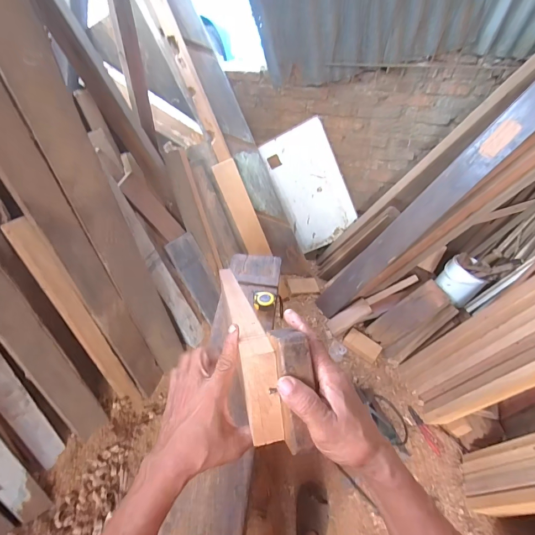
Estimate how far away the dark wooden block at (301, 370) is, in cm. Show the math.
Opposite edges: (287, 328), (306, 450)
True span across the line of sight ≈ 13.2 cm
Span in pixels = √((306 - 287)² + (450 - 328)²) = 123 px
Focal length ≈ 330 px
Distance = focal length · true span / span in pixels = 330 · 13.2 / 123 = 35.4 cm
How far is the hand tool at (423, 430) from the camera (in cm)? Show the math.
Opposite edges: (409, 405), (440, 455)
True span across the line of sight ≈ 24.8 cm
Span in pixels = √((440 - 409)² + (455 - 405)²) = 59 px
Distance = focal length · true span / span in pixels = 330 · 24.8 / 59 = 138.7 cm
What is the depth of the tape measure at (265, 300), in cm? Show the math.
Opposite edges: (253, 300), (275, 300)
True span across the line of sight ≈ 7.0 cm
Span in pixels = 275 - 253 = 22 px
Distance = focal length · true span / span in pixels = 330 · 7.0 / 22 = 105.0 cm
